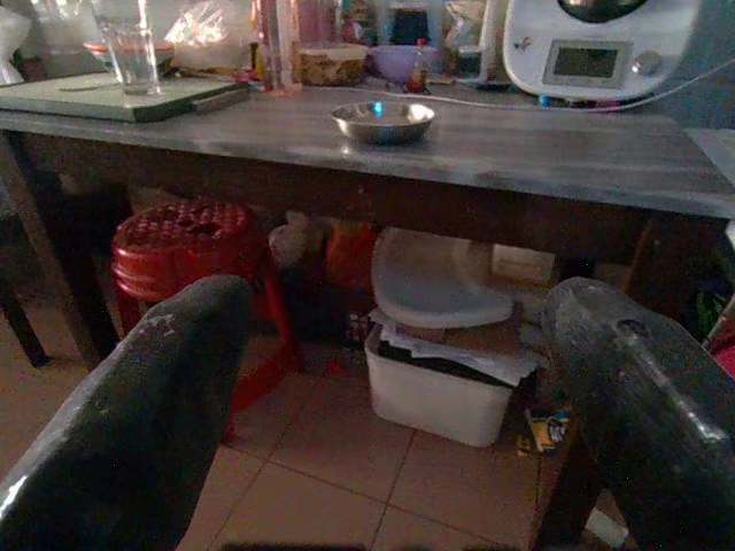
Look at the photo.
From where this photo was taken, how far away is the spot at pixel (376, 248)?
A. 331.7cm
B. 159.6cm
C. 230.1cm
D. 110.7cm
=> D. 110.7cm
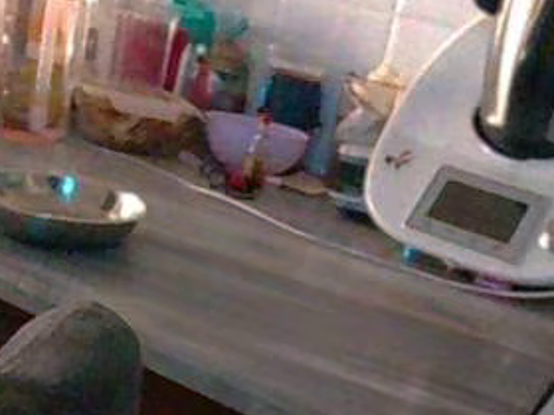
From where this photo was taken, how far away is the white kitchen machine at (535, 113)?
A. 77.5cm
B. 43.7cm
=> A. 77.5cm
